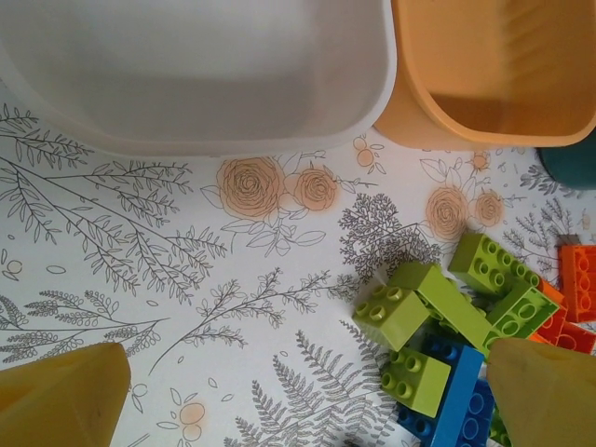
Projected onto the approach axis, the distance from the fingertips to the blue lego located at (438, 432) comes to 2.7 inches.
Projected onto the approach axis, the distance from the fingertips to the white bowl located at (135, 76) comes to 5.3 inches.
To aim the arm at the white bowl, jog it 3.5 inches left and 2.3 inches up.
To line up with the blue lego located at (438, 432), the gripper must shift right.
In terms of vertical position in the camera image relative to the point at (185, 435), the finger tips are further up.
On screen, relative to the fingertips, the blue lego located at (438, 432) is lower.
